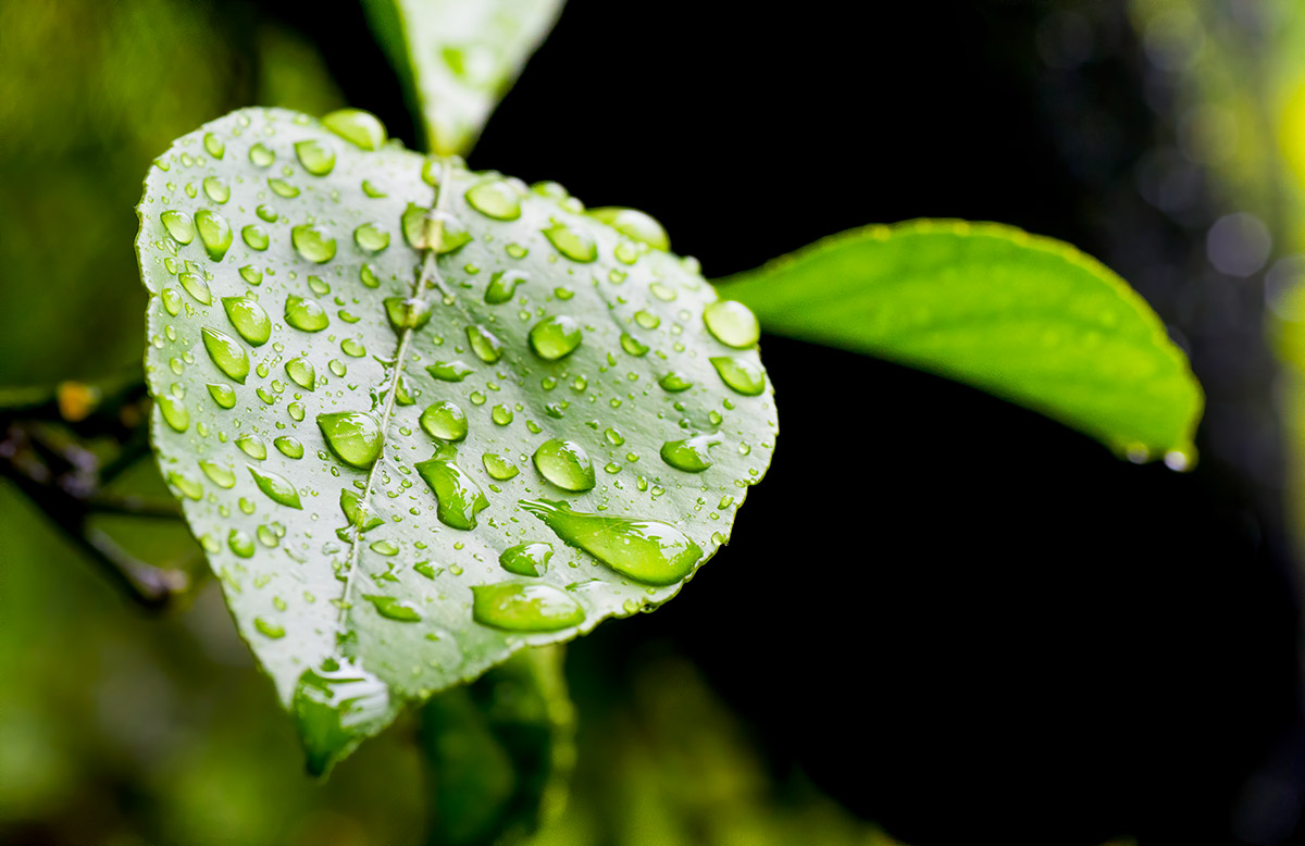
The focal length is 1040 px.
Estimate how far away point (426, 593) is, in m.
0.053
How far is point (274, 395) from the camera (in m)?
0.061
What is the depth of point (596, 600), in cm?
5.5
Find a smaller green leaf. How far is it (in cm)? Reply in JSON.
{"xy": [991, 326], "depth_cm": 9.4}
